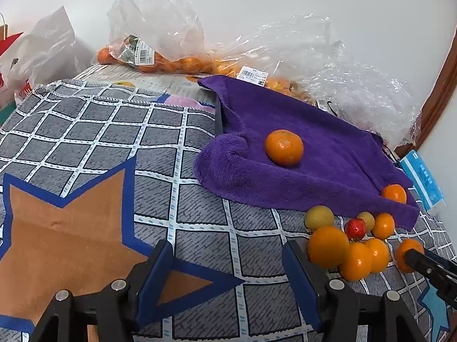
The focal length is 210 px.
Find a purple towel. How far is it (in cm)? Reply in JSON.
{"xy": [344, 170], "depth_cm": 26.9}
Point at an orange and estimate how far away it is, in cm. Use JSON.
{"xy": [284, 147], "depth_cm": 20.0}
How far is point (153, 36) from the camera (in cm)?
24.0
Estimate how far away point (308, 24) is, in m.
0.289
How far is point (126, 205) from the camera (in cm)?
13.1
